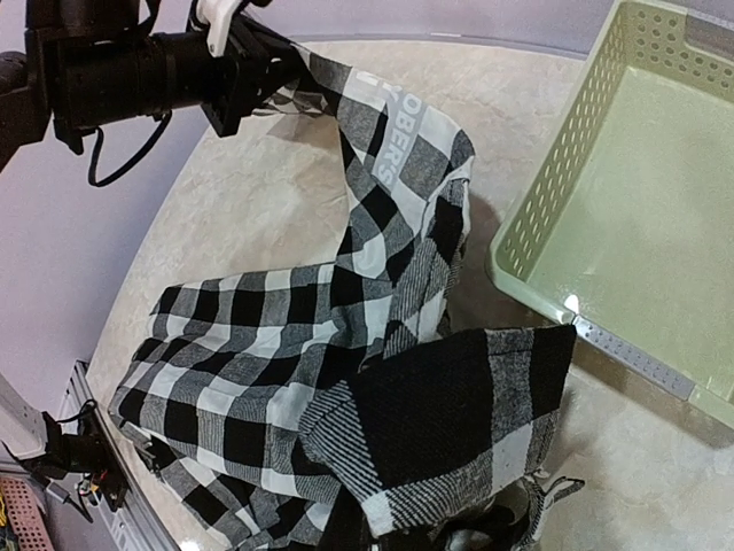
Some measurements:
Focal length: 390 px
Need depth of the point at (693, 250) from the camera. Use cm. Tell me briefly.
The camera is 22.8 cm from the point at (693, 250).

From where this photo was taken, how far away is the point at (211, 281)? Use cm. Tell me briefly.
The point at (211, 281) sits about 45.9 cm away.

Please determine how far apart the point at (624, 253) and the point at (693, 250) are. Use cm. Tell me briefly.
It's about 6.0 cm.

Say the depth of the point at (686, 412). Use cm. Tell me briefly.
It's 20.0 cm away.

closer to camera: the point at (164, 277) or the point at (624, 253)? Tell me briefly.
Closer: the point at (624, 253)

